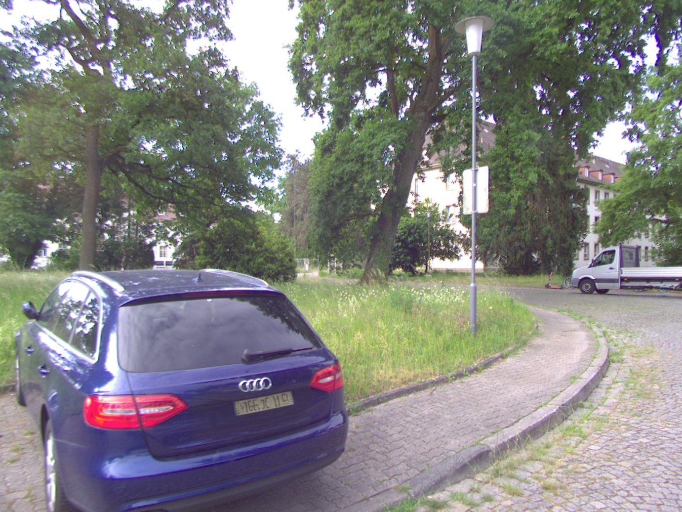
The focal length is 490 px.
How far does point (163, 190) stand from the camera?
981 inches

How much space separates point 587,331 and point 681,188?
40.7 metres

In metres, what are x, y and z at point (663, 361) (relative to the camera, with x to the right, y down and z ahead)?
(5.02, 1.58, 7.72)

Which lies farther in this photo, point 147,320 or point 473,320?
point 473,320

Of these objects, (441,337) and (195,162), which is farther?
(195,162)

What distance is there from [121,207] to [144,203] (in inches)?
680

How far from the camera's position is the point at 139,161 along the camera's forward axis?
84.2 feet

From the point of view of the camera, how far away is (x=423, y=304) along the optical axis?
29.6 feet

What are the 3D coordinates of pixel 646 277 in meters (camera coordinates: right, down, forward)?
(13.97, 0.97, 22.84)

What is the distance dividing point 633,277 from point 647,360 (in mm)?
17315

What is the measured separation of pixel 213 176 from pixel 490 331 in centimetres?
1819

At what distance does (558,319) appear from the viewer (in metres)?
12.9

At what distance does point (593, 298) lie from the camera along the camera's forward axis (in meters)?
20.1

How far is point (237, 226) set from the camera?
24.8 metres

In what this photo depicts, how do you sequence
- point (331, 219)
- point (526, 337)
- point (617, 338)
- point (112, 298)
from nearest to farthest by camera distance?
1. point (112, 298)
2. point (526, 337)
3. point (617, 338)
4. point (331, 219)

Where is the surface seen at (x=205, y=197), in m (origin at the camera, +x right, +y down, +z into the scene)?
(-7.16, -2.98, 25.80)

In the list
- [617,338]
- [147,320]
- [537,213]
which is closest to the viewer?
[147,320]

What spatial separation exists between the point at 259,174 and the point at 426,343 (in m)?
34.8

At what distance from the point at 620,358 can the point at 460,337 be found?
2660mm

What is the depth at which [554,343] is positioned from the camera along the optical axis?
903 centimetres

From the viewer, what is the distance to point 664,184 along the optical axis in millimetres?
43583

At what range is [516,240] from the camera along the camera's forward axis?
4207cm

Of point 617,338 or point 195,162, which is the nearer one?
point 617,338
